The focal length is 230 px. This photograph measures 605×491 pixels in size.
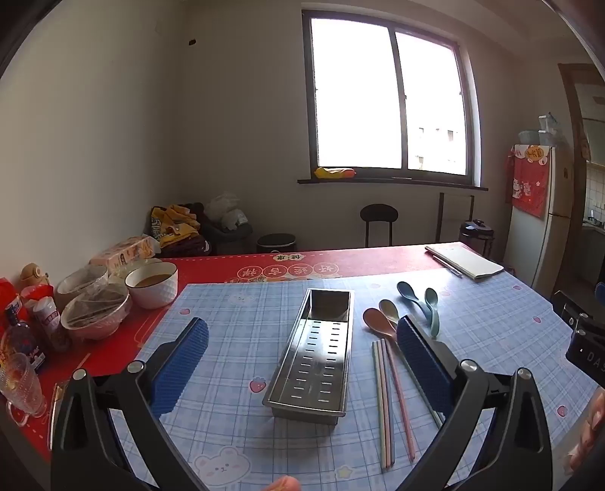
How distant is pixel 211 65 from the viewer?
3.625ft

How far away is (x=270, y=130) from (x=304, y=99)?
30.6cm

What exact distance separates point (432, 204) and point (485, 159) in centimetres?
70.8

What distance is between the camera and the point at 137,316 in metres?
0.440

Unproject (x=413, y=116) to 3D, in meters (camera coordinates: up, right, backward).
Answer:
(1.026, 0.854, -1.407)

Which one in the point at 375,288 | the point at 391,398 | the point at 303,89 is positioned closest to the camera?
the point at 391,398

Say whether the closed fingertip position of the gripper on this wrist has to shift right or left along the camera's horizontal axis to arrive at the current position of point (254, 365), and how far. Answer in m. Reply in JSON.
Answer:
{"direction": "left", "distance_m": 0.073}

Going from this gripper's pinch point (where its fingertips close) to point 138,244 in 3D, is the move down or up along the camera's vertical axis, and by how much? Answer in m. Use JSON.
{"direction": "up", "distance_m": 0.058}

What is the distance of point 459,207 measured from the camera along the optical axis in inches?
58.83

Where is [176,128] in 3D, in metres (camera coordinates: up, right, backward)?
(0.804, -0.811, -1.211)

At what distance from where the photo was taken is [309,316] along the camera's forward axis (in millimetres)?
457

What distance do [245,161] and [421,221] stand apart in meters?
1.280

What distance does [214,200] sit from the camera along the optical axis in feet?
4.047

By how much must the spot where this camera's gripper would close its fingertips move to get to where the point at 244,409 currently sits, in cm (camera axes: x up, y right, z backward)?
(-17.9, -7.6, -12.3)

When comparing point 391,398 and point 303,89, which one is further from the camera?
point 303,89

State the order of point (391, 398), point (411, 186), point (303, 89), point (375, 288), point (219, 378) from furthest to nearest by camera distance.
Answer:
point (411, 186) → point (303, 89) → point (375, 288) → point (219, 378) → point (391, 398)

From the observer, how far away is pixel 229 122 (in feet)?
4.135

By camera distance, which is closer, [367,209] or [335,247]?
[367,209]

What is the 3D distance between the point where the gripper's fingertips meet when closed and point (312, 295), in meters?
0.358

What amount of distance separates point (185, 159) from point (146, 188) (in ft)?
1.479

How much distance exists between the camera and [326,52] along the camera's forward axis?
3.980 feet

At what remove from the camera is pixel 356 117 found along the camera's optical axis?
1406 mm

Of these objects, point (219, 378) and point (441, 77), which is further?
point (441, 77)

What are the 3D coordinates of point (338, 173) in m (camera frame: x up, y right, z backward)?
(0.481, 0.234, -1.377)

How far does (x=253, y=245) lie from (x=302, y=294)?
101.7 cm

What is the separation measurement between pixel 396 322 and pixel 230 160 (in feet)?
4.355

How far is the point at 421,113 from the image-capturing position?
1399mm
